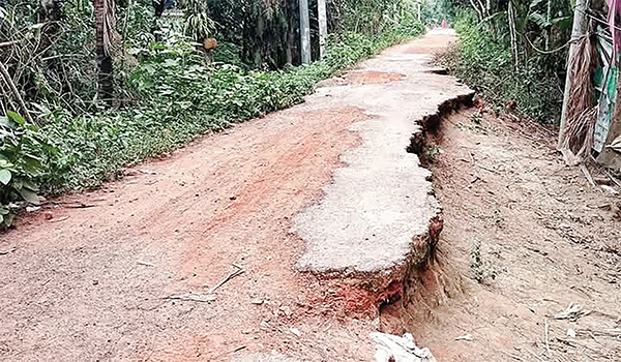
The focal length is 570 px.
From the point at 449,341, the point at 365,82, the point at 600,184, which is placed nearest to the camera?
the point at 449,341

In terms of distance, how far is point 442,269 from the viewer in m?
3.30

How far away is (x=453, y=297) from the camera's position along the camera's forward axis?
3160mm

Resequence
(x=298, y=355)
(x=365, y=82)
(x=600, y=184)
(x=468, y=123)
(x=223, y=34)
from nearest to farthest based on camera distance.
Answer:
(x=298, y=355) → (x=600, y=184) → (x=468, y=123) → (x=365, y=82) → (x=223, y=34)

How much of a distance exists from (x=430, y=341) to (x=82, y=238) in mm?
1945

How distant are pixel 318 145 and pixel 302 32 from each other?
6671 millimetres

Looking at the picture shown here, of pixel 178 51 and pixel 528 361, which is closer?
pixel 528 361

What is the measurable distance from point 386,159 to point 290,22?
7.93 m

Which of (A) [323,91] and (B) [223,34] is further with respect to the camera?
(B) [223,34]

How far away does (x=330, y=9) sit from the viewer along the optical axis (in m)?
13.2

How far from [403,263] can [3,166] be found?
7.96 feet

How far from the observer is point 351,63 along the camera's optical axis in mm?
10070

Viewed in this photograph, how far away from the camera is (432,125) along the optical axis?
5.95 m

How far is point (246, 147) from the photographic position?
4926 mm

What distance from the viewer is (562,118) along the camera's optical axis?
638 cm

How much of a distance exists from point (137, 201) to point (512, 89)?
6440 mm

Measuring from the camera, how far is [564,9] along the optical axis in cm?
775

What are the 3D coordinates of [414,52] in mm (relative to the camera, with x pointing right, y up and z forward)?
(2375, 2942, 12945)

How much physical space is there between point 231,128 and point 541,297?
3.44m

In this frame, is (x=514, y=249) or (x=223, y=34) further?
(x=223, y=34)

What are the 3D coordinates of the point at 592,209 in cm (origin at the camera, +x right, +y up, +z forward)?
(251, -25, 505)

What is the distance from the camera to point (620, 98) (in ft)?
17.8

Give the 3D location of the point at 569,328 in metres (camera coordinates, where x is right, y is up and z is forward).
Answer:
(1.47, -0.84, 3.22)
